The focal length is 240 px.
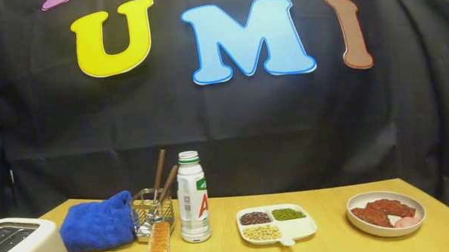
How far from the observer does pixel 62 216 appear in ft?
1.760

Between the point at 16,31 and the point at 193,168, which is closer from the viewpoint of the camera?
the point at 193,168

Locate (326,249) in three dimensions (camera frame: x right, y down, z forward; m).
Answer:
(0.213, 0.245, 0.369)

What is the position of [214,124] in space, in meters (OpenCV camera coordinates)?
(-0.028, -0.006, 0.686)

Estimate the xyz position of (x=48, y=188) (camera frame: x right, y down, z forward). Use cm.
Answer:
(-64.6, 25.3, 69.0)

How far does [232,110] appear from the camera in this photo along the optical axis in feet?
2.240

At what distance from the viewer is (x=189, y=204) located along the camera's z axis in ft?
1.395

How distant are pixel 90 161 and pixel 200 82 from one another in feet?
1.508

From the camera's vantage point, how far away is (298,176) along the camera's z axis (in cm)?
69.3

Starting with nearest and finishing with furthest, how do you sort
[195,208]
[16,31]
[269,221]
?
1. [195,208]
2. [269,221]
3. [16,31]

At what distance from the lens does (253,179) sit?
693mm

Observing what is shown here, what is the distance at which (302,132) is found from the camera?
684 mm

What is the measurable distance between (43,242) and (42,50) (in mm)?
846

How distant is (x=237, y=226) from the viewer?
49.5cm

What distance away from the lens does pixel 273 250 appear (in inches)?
15.33

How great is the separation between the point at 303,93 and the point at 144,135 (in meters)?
0.495

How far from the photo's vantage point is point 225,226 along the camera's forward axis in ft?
1.644

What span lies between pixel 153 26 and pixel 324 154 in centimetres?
68.0

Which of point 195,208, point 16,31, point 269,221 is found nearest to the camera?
point 195,208

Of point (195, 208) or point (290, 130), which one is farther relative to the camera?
point (290, 130)

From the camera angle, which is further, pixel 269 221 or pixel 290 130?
pixel 290 130

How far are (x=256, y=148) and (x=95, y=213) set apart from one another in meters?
0.466

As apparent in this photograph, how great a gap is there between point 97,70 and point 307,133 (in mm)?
678
